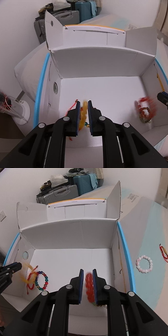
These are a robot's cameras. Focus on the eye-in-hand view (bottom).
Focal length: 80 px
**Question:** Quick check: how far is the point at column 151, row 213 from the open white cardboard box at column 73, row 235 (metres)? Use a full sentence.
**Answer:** The straight-line distance between the point at column 151, row 213 and the open white cardboard box at column 73, row 235 is 0.678 metres.

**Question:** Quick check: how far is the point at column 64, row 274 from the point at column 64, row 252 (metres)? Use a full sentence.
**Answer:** The straight-line distance between the point at column 64, row 274 and the point at column 64, row 252 is 0.083 metres.

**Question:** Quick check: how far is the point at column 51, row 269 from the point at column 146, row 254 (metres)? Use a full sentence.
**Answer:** The straight-line distance between the point at column 51, row 269 and the point at column 146, row 254 is 0.353 metres.

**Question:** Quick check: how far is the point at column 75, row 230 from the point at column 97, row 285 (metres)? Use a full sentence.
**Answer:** The straight-line distance between the point at column 75, row 230 and the point at column 97, row 285 is 0.173 metres.

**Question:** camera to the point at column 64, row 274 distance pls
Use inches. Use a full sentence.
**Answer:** Looking through the camera, the point at column 64, row 274 is about 9.4 inches away.

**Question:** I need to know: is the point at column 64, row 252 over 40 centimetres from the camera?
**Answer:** nope

